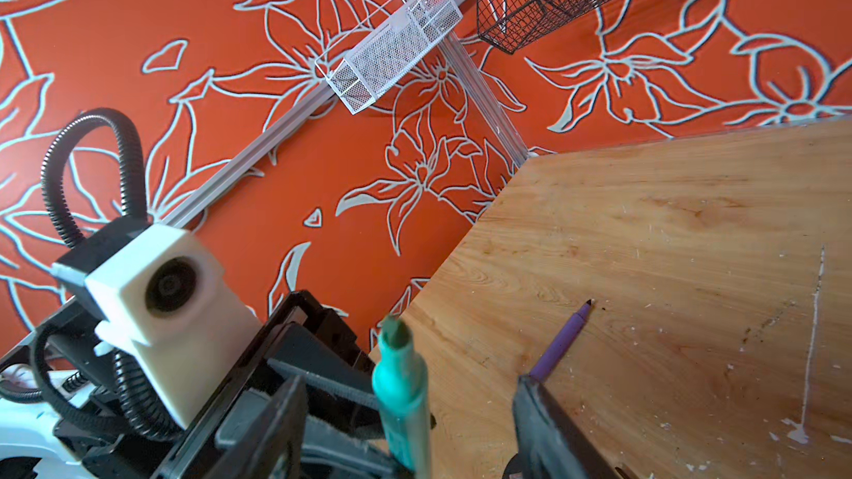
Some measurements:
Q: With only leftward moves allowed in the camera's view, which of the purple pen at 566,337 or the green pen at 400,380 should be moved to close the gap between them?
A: The purple pen
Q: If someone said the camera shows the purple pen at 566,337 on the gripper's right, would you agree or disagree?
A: Agree
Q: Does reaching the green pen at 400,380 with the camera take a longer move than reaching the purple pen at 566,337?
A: No
